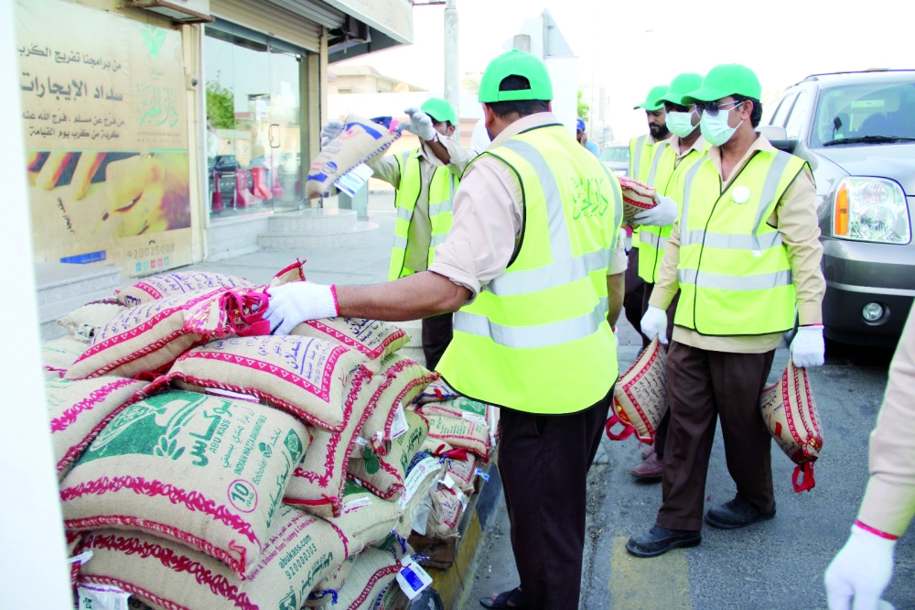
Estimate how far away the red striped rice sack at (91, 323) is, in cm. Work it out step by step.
Edges: (74, 337), (116, 298)
Real span ≈ 21.9 cm
Apparent span = sqrt((116 - 74)^2 + (337 - 298)^2) = 57 px
Focal length ≈ 730 px
Depth = focal length * real span / apparent span = 730 * 21.9 / 57 = 280.5 cm
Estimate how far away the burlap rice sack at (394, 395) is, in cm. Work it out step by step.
Edges: (423, 366), (368, 447)
Real span ≈ 34.2 cm
Apparent span = sqrt((423 - 368)^2 + (447 - 366)^2) = 98 px
Depth = focal length * real span / apparent span = 730 * 34.2 / 98 = 254.8 cm
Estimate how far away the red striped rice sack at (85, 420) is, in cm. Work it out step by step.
Edges: (58, 472), (149, 381)
Real span ≈ 33.4 cm
Apparent span = sqrt((149 - 58)^2 + (472 - 381)^2) = 129 px
Depth = focal length * real span / apparent span = 730 * 33.4 / 129 = 189.0 cm
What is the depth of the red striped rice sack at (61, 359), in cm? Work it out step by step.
Edges: (41, 346), (87, 346)
Real span ≈ 15.7 cm
Apparent span = 87 - 41 = 46 px
Depth = focal length * real span / apparent span = 730 * 15.7 / 46 = 249.2 cm
